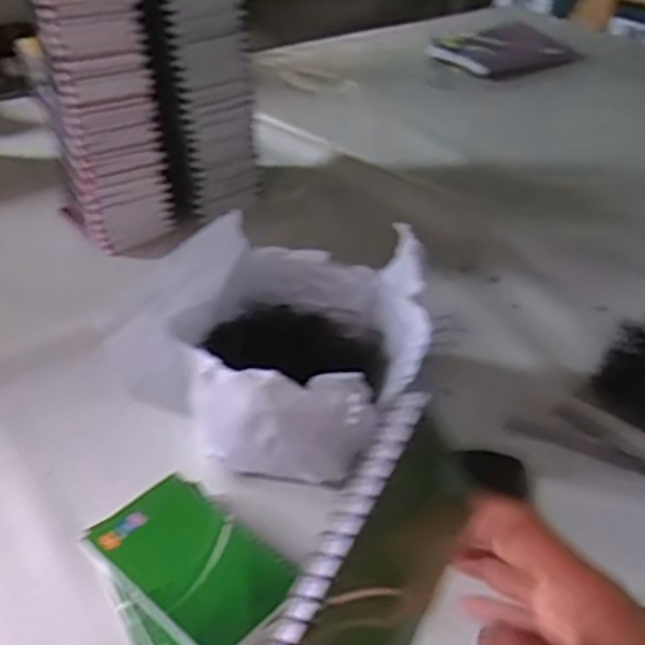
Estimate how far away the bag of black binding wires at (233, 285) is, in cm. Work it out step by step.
Endpoints: (103, 340), (431, 340)
Physical size ≈ 26.6 cm
Size in pixels = 431 − 103 = 328 px
Focal length ≈ 750 px
Distance from the camera = focal length × physical size / size in pixels = 750 × 26.6 / 328 = 60.8 cm
